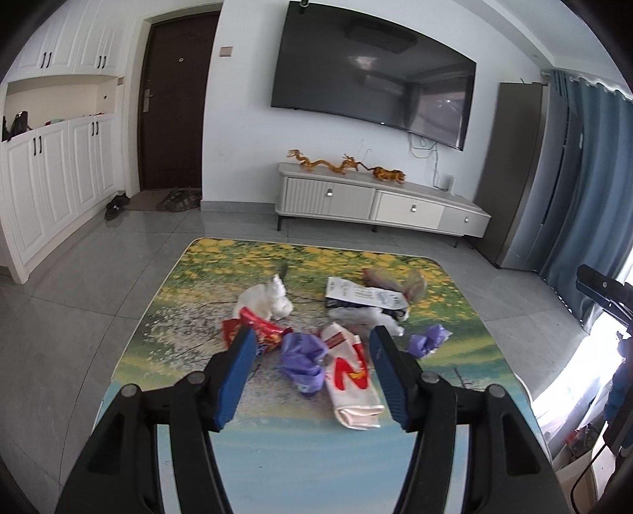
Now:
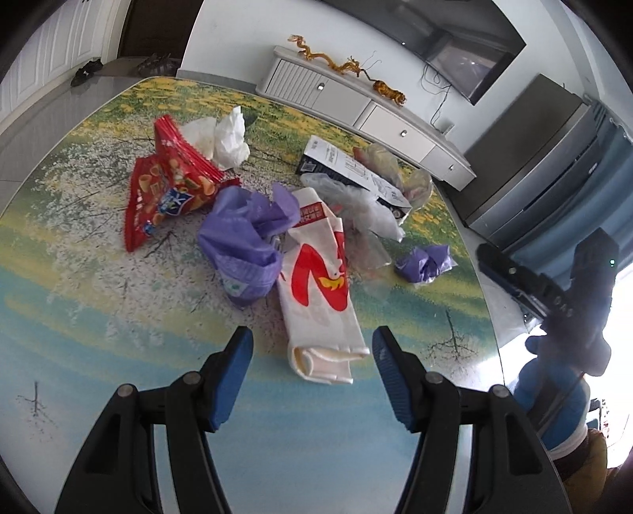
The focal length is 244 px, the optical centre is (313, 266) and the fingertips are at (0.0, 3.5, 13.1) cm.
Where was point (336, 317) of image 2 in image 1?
[362, 392]
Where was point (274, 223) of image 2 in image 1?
[316, 353]
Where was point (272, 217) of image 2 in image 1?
[315, 350]
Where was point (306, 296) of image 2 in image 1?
[342, 385]
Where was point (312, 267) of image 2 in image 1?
[344, 369]
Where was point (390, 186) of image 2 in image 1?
[393, 293]
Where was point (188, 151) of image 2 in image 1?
[262, 323]
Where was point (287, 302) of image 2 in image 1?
[331, 390]
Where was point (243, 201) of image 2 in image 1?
[297, 341]
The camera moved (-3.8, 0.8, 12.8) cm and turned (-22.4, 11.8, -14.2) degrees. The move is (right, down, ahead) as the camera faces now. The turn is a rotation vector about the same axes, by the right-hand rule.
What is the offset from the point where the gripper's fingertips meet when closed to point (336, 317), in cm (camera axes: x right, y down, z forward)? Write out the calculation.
Match in image 1: (362, 392)
Lens distortion: large, but it mostly cancels out here
Without the rotation = (362, 392) rotated by (22.4, -11.8, 14.2) degrees = (291, 288)
Shift in x = 291 - 336 = -45 px
Pixels from centre = 291 - 313 = -22 px
Depth = (focal length * move right - pixels from centre * move ahead) / shift = (244 * (-3.8) - (-22) * 12.8) / (-45) = (-927.2 - (-281.6)) / (-45) = -645.6 / (-45) = 14.3 cm
Right of the camera = (x - centre x) * depth / focal length = (336 - 313) * 14.3 / 244 = 1.3 cm
Down from the camera = (y - centre y) * depth / focal length = (317 - 266) * 14.3 / 244 = 3.0 cm
Offset = (right, down, depth) - fingertips = (1.3, 3.0, 14.3) - (0.0, 3.5, 13.1) = (1.3, -0.5, 1.2) cm
Between the fingers? maybe
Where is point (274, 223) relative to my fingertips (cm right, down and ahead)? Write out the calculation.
Match in image 1: (316, 353)
Lens distortion: too large to triangulate
Depth by eye ≈ 12.7 cm
Right of the camera = (x - centre x) * depth / focal length = (274 - 313) * 12.7 / 244 = -2.0 cm
Down from the camera = (y - centre y) * depth / focal length = (223 - 266) * 12.7 / 244 = -2.2 cm
Offset = (right, down, depth) - fingertips = (-2.0, -2.2, 12.7) - (0.0, 3.5, 13.1) = (-2.0, -5.7, -0.4) cm
Between the fingers? no
